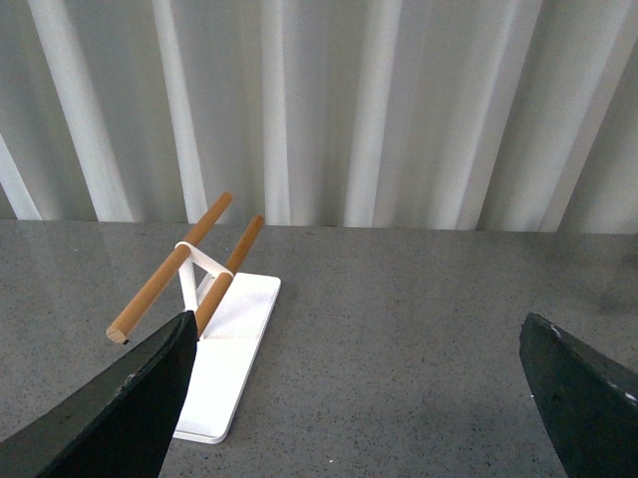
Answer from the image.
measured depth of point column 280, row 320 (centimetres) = 50.3
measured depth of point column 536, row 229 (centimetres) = 72.8
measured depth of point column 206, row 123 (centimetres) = 61.7
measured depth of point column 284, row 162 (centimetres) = 64.0
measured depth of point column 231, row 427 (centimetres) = 37.3
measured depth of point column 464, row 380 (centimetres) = 43.1
